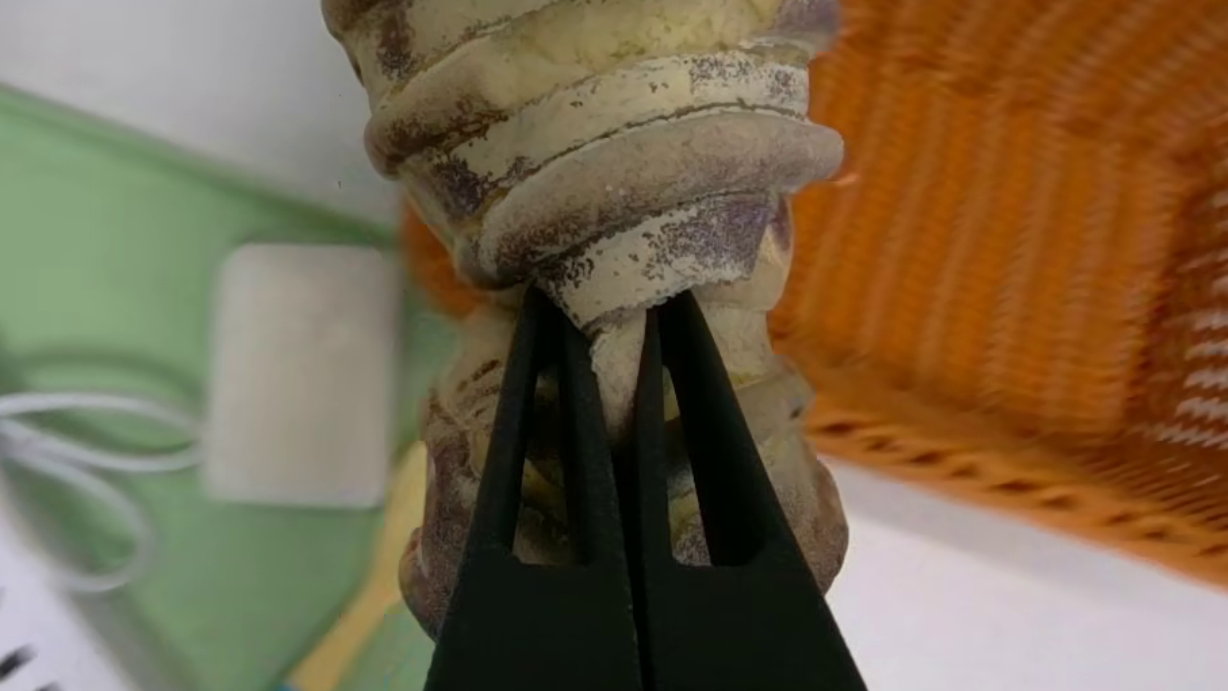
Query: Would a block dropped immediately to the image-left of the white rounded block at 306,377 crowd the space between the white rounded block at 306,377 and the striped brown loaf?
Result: no
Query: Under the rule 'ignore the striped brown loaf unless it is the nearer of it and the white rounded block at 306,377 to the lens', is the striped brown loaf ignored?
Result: no
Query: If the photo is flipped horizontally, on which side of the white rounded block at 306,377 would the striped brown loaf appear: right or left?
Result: left
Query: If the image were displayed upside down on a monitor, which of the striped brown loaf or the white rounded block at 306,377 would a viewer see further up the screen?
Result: the white rounded block
